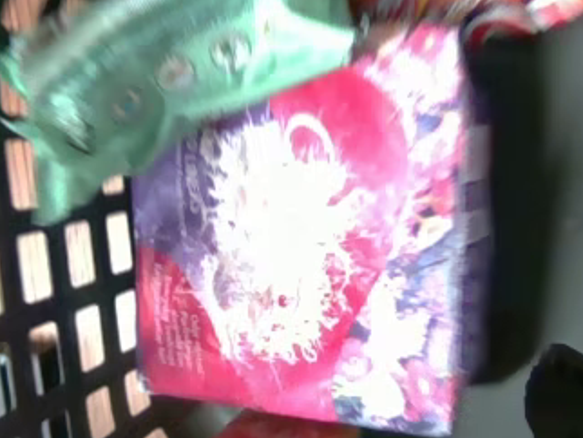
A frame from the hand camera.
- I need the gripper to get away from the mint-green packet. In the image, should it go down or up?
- Down.
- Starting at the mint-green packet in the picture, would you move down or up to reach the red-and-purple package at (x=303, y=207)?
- Down.
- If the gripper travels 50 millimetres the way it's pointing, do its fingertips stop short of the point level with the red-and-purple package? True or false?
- True.
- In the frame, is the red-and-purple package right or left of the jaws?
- Right.
